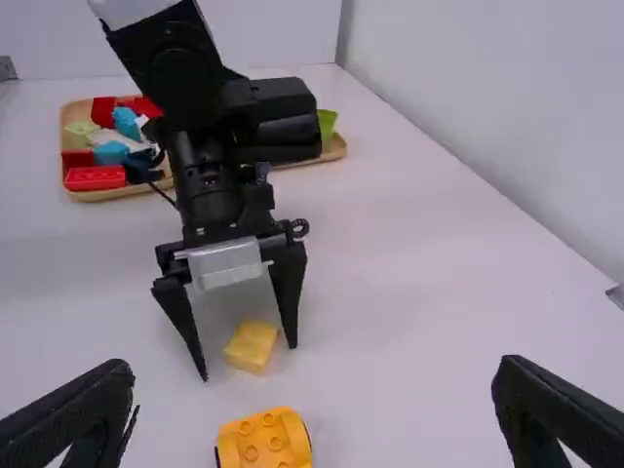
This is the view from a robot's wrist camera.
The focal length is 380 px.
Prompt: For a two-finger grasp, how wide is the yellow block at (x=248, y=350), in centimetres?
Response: 3.3 centimetres

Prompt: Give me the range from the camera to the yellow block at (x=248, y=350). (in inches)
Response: 11.8 inches

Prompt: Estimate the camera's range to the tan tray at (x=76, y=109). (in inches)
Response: 23.2 inches

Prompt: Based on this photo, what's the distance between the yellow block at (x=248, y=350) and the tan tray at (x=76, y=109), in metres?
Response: 0.518 metres

